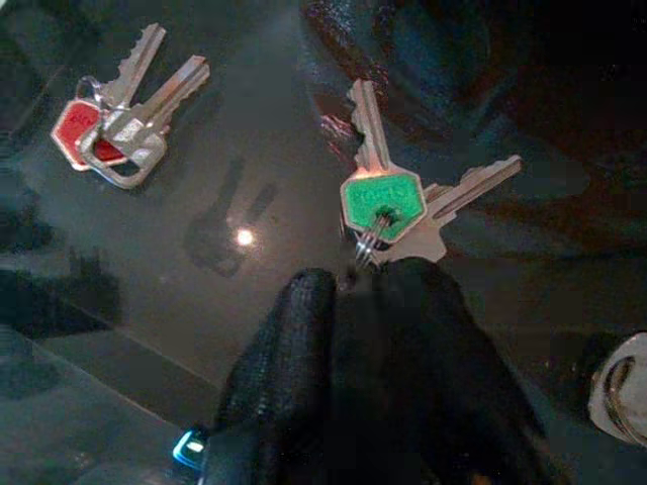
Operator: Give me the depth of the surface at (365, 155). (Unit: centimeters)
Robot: 10.9 cm
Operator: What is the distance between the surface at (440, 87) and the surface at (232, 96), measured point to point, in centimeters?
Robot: 6.5 cm
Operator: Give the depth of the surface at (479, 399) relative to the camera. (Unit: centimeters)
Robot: 6.3 cm
